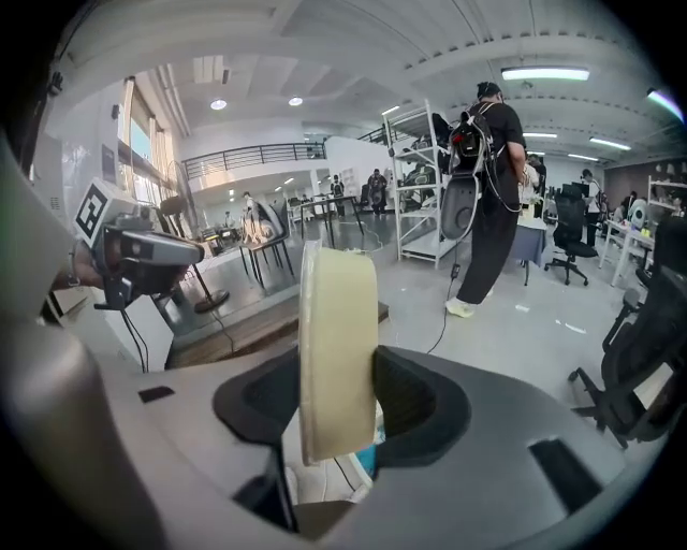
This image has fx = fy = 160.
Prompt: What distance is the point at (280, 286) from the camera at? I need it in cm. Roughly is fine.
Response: 155 centimeters.

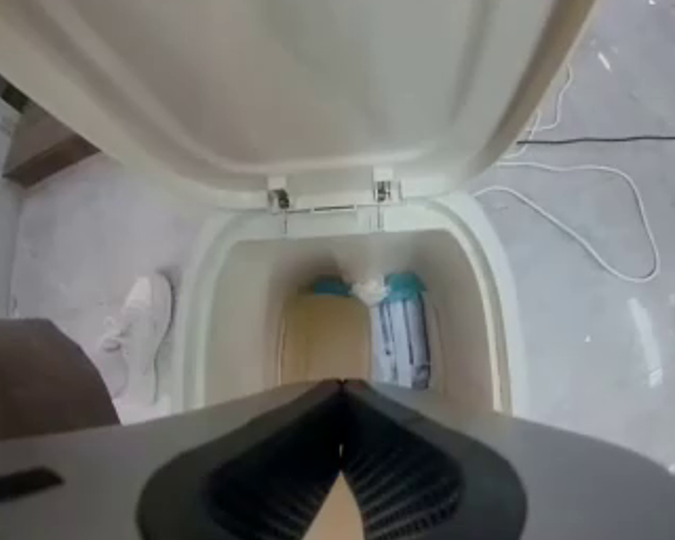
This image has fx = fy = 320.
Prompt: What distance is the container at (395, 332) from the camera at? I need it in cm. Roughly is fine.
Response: 45 centimeters.

